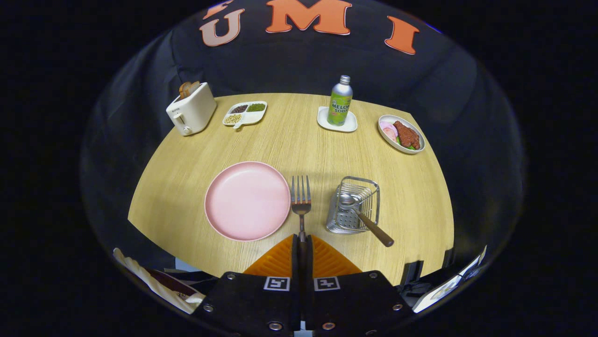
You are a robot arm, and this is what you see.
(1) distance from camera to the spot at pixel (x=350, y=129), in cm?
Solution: It's about 45.1 cm away.
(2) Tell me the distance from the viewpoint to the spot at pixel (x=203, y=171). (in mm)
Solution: It's about 375 mm away.
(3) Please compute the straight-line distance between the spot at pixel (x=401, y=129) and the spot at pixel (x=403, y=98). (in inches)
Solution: About 12.9 in.
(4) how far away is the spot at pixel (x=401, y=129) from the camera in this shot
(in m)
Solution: Around 0.433 m.
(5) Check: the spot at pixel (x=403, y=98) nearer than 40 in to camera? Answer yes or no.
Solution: Yes
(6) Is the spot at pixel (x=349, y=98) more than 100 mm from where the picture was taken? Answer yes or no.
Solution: Yes
